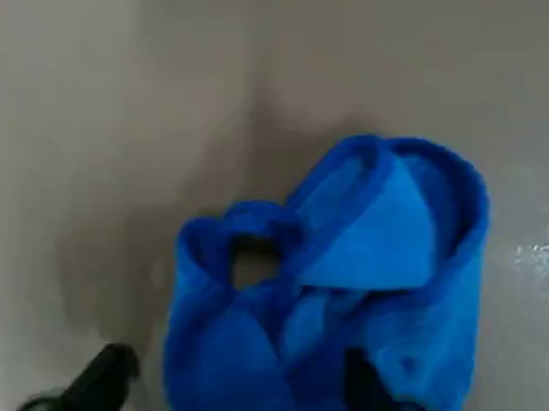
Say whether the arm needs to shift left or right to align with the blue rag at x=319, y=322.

Right

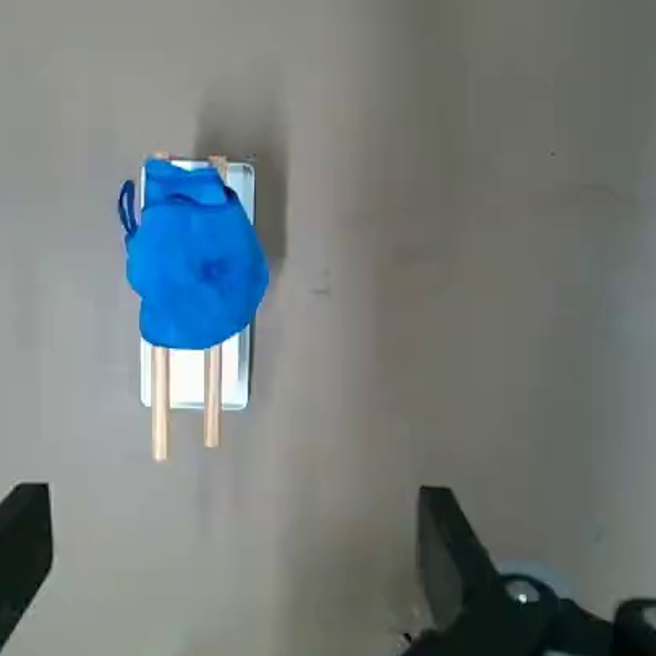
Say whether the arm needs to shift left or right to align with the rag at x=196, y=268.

Left

